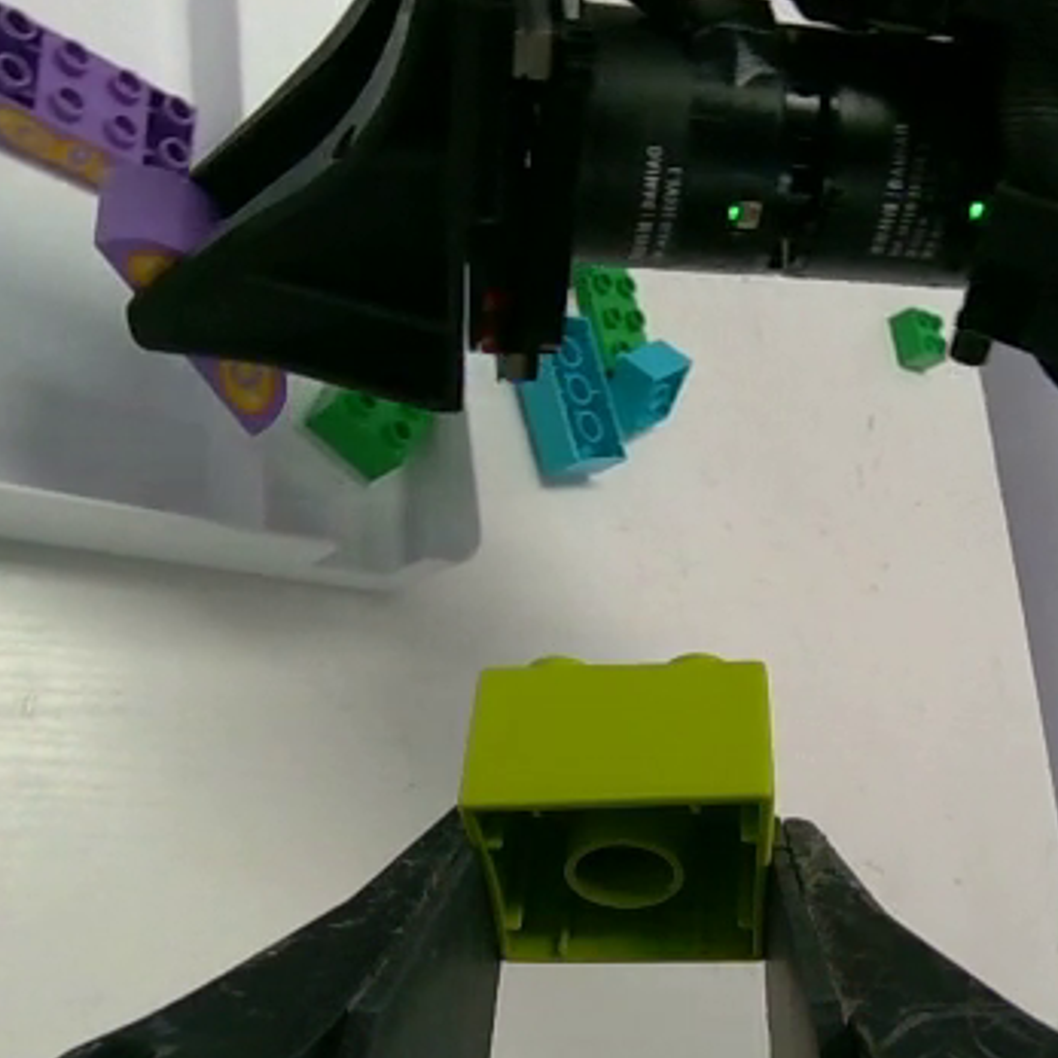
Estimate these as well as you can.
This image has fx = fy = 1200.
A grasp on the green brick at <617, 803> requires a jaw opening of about 33 millimeters.
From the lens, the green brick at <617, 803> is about 127 millimeters away.
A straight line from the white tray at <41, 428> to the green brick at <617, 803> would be 296 millimeters long.
